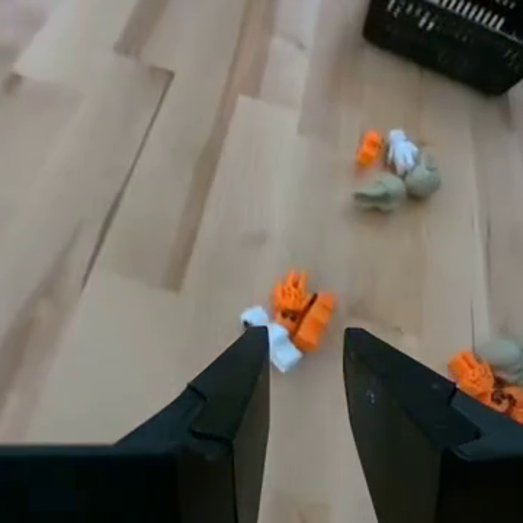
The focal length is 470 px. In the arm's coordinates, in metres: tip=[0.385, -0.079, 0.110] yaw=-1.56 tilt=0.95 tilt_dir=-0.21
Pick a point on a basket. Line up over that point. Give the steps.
Basket: at (485, 41)
Going straight down, the gripper lands at: (215, 448)
Gap right in the image ~ 0.179 m
Gap up in the image ~ 0.290 m
Image right, in the arm's axes = (cos(yaw), sin(yaw)) = (cos(-1.56), sin(-1.56)) = (0.011, -1.000)
Image up, in the arm's axes = (-sin(yaw), cos(yaw)) = (1.000, 0.011)
Move = gap right * image right + gap up * image up = 0.179 * (0.011, -1.000) + 0.290 * (1.000, 0.011) = (0.292, -0.176) m
Goal = tip + move = (0.385, -0.079) + (0.292, -0.176) = (0.677, -0.255) m
Distance to move = sqrt(0.292**2 + (-0.176)**2) = 0.341 m
Lined up already (within 0.02 m)? 0.341 >= 0.02, so no
